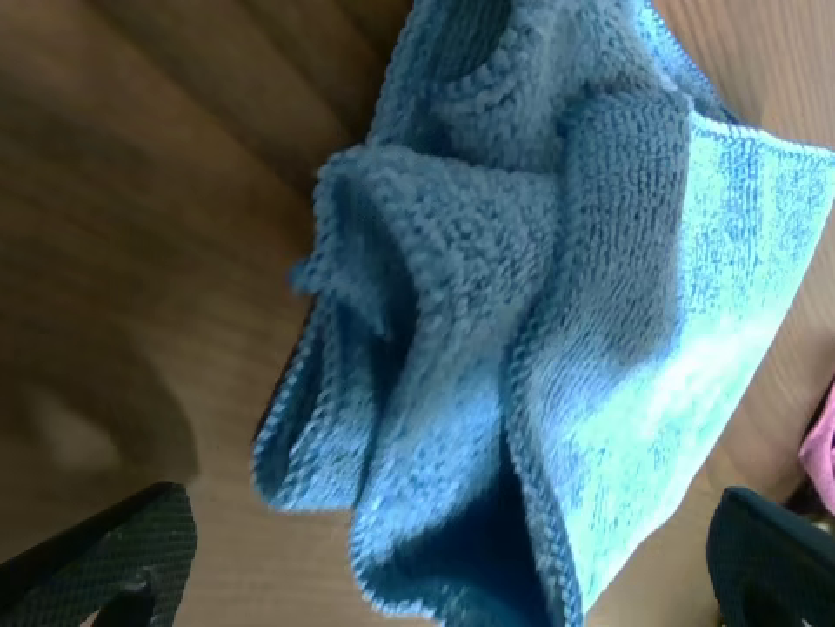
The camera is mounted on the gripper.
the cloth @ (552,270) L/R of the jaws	right
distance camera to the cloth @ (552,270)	9.7 cm
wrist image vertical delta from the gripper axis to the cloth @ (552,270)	3.6 cm up
